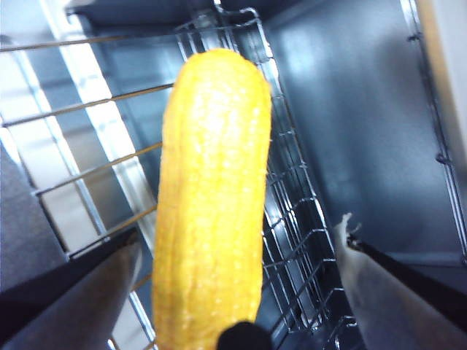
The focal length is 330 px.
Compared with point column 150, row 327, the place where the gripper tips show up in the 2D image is higher.
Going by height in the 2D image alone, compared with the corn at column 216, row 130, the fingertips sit lower.
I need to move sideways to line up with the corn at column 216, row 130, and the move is 0.8 cm to the left.
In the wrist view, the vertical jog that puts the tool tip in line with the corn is 4.5 cm up.
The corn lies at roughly 11.5 cm from the camera.
